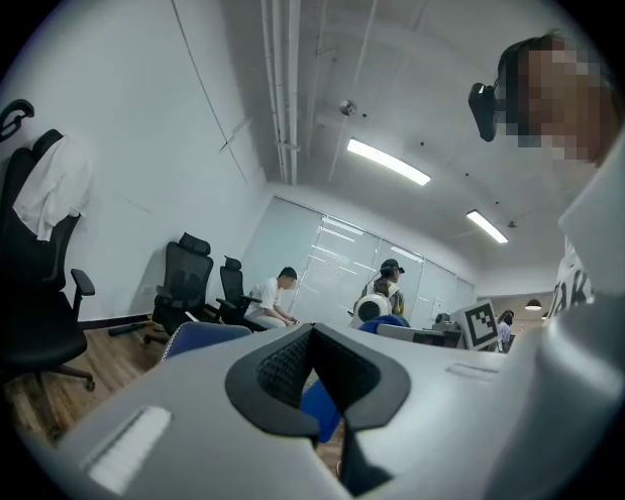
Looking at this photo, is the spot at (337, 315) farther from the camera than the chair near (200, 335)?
yes
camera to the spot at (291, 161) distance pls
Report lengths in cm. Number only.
234
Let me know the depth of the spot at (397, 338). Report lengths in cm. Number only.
19
